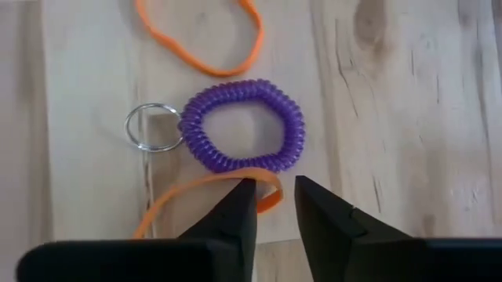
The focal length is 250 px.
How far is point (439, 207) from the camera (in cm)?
12.3
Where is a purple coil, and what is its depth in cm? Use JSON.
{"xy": [259, 90], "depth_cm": 11.6}
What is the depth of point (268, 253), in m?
0.117
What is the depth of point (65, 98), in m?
0.114
